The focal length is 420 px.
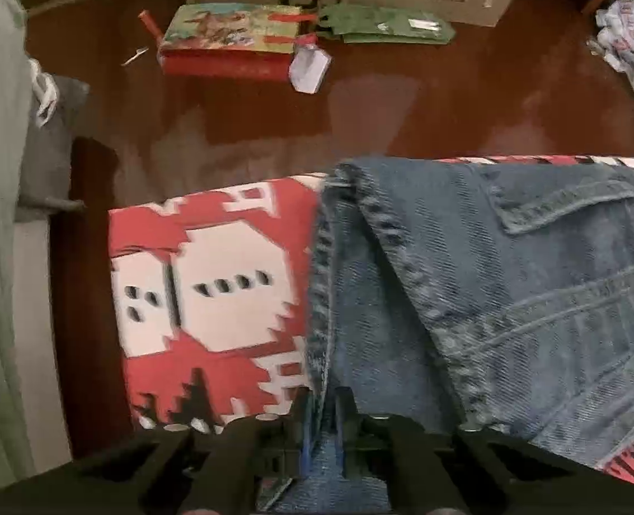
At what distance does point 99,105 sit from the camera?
827mm

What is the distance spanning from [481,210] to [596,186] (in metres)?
0.095

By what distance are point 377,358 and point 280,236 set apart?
0.253ft

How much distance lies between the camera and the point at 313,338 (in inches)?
6.88

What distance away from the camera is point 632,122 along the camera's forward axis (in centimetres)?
110.3

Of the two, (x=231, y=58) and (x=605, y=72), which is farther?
(x=605, y=72)

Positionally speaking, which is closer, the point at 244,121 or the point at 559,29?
the point at 244,121

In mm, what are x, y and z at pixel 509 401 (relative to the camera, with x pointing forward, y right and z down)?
(162, 85, 62)

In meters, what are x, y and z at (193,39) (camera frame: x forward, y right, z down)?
(0.806, -0.271, -0.488)

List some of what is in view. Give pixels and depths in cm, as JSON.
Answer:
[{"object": "red patterned cloth", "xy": [225, 297], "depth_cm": 19.3}, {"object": "jeans", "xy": [521, 303], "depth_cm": 17.8}]

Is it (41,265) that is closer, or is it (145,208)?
(145,208)

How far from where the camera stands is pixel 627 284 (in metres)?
0.194

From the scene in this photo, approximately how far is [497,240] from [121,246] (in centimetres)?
18.5

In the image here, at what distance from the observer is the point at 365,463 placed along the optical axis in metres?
0.092

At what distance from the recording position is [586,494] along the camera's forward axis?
55mm

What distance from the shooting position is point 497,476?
6.7 centimetres

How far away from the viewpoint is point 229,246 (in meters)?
0.201

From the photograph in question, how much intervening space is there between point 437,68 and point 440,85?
64 mm
